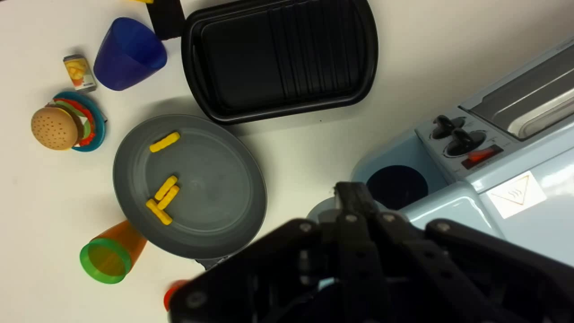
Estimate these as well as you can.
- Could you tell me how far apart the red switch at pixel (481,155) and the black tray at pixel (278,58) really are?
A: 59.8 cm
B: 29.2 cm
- B
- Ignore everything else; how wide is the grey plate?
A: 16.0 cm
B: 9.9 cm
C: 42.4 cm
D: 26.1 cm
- D
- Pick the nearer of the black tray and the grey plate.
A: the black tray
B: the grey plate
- A
